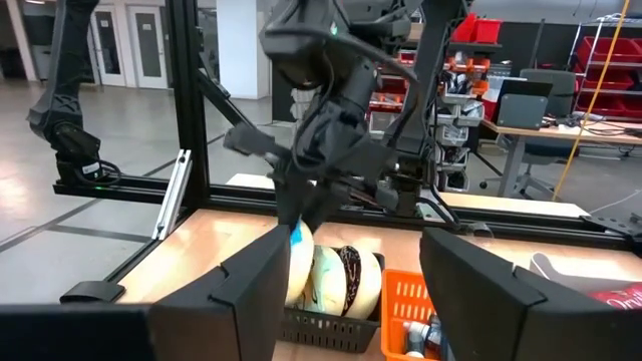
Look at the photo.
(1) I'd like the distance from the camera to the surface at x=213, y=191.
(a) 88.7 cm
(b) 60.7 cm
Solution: (b) 60.7 cm
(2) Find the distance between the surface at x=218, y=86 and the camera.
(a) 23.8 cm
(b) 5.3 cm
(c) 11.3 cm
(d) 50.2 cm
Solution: (d) 50.2 cm
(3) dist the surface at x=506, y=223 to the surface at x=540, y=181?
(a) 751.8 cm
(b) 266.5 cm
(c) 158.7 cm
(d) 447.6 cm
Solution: (b) 266.5 cm
